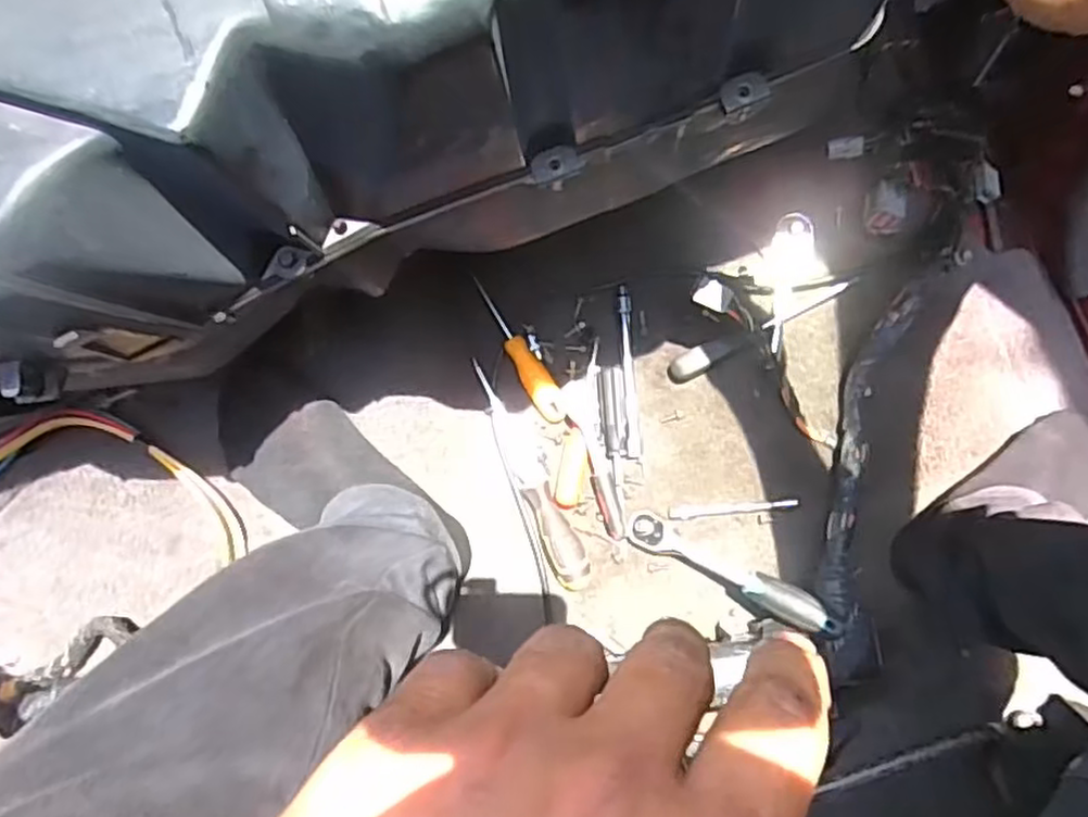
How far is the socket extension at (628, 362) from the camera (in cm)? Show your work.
Opposite edges: (624, 285), (635, 461)
Real size parallel to the image plane ≈ 17.1 cm
Apparent size = √((635 − 624)² + (461 − 285)²) = 176 px
Focal length ≈ 760 px
Distance = focal length × real size ÷ apparent size = 760 × 17.1 ÷ 176 = 73.8 cm
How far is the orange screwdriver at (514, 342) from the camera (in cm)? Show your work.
Opposite edges: (472, 278), (566, 416)
Real size parallel to the image plane ≈ 16.3 cm
Apparent size = √((566 − 472)² + (416 − 278)²) = 167 px
Distance = focal length × real size ÷ apparent size = 760 × 16.3 ÷ 167 = 74.2 cm
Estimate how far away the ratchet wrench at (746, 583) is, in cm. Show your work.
Opposite edges: (627, 525), (834, 629)
Real size parallel to the image plane ≈ 20.9 cm
Apparent size = √((834 − 627)² + (629 − 525)²) = 232 px
Distance = focal length × real size ÷ apparent size = 760 × 20.9 ÷ 232 = 68.5 cm
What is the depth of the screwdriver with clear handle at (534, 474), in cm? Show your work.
Opposite edges: (473, 357), (582, 588)
Real size parallel to the image plane ≈ 24.5 cm
Apparent size = √((582 − 473)² + (588 − 357)²) = 255 px
Distance = focal length × real size ÷ apparent size = 760 × 24.5 ÷ 255 = 73.0 cm
